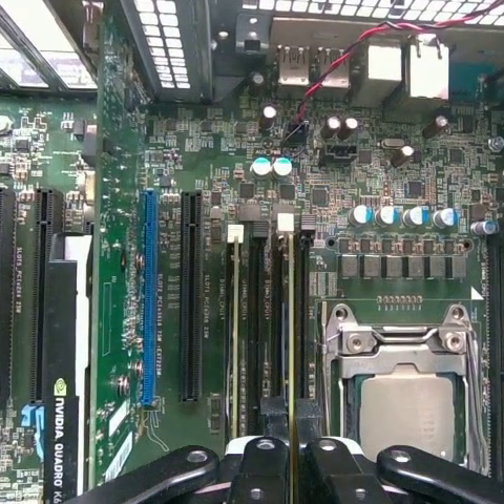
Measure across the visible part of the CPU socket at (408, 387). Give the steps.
Actual size ≈ 7.3 cm
Edge pixels: (324, 387), (480, 388)
Apparent size = √((480 - 324)² + (388 - 387)²) = 156 px
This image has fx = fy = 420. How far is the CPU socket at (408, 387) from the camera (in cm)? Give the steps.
Depth = focal length · actual size / apparent size = 420 · 7.3 / 156 = 19.7 cm
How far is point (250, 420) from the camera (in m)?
0.180
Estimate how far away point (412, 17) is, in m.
0.158
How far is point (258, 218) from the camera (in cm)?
18.5
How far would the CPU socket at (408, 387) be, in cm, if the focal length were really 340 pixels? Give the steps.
Depth = focal length · actual size / apparent size = 340 · 7.3 / 156 = 15.9 cm
